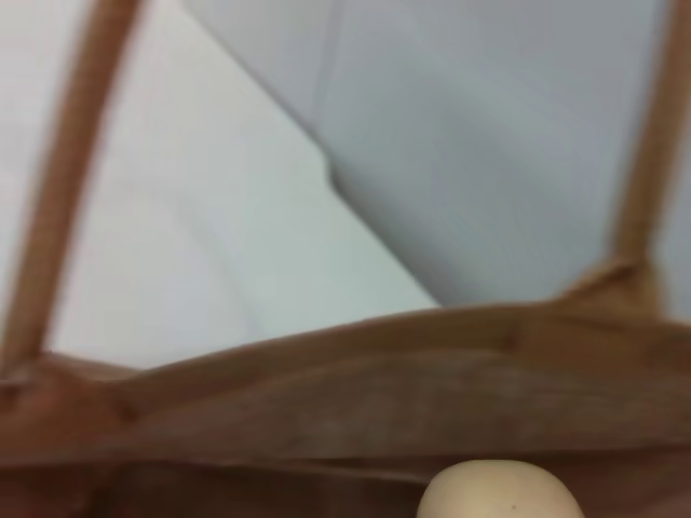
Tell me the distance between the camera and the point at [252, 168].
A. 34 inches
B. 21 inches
B. 21 inches

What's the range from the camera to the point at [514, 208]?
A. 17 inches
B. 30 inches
A. 17 inches

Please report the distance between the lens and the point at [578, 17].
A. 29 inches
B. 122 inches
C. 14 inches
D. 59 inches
C. 14 inches

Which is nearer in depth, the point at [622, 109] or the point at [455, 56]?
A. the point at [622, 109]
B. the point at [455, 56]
A. the point at [622, 109]

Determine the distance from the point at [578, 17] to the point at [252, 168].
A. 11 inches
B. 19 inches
A. 11 inches

